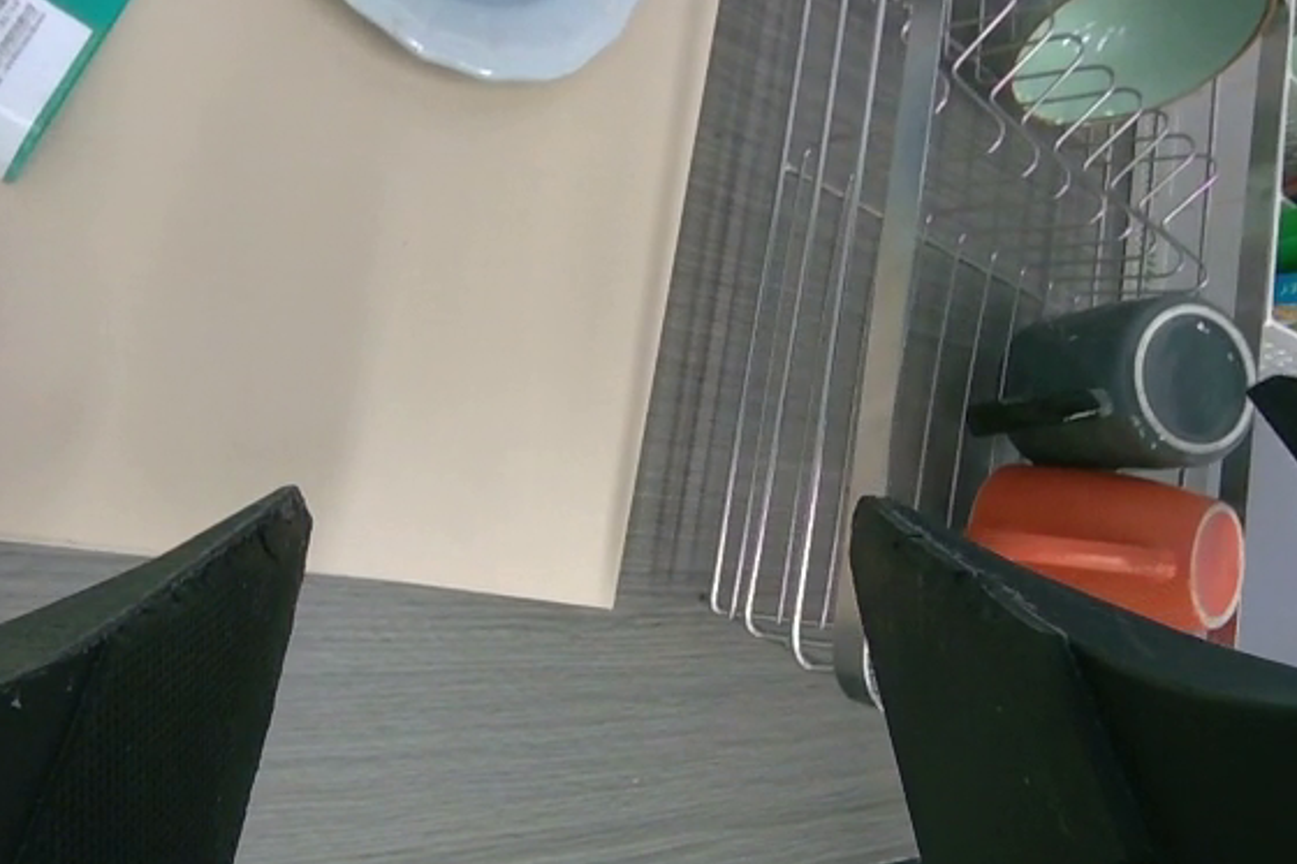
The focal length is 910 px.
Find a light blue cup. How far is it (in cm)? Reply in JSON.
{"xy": [1149, 10], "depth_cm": 46.1}
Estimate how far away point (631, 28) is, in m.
0.356
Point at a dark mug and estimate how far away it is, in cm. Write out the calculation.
Position in the image: (1124, 383)
Edge pixels: (1111, 304), (1111, 466)
Apparent size = 466 - 304 = 162 px
Actual size ≈ 7.9 cm
Distance from the camera = focal length * actual size / apparent size = 910 * 7.9 / 162 = 44.4 cm
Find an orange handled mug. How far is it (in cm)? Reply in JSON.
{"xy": [1154, 550], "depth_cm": 40.1}
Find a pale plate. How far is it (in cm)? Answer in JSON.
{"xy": [526, 5], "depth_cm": 32.4}
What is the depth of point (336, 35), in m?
0.298
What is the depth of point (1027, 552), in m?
0.434
